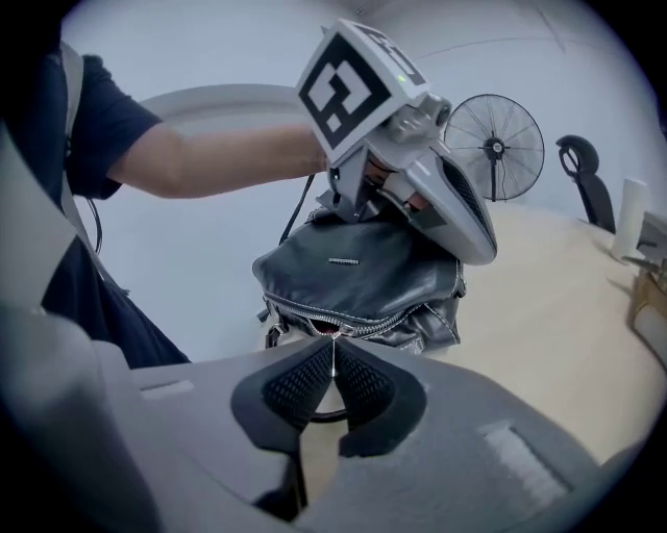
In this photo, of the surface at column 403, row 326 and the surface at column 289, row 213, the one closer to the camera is the surface at column 403, row 326.
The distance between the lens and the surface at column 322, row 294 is 0.146 metres.
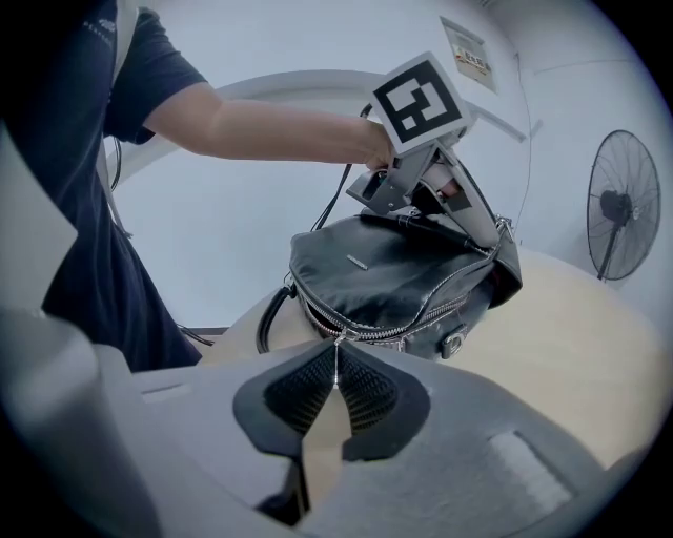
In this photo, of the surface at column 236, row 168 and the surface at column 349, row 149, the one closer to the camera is the surface at column 349, row 149.
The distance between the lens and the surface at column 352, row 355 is 0.086 metres.
